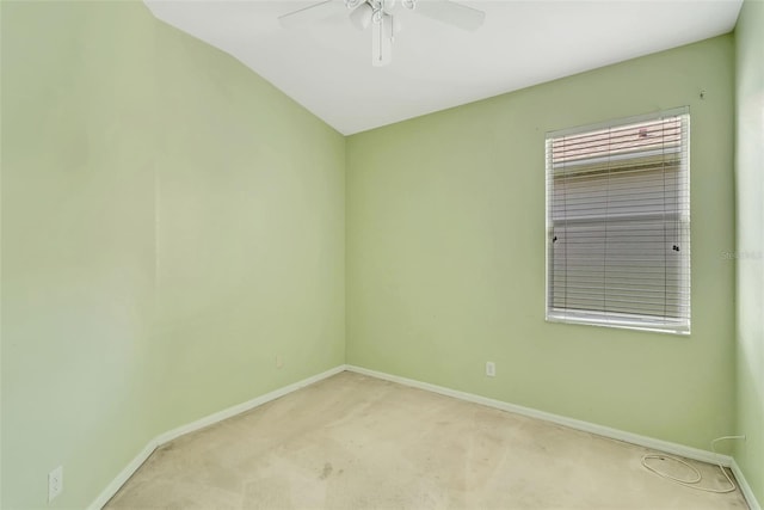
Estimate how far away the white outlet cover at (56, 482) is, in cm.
145.4
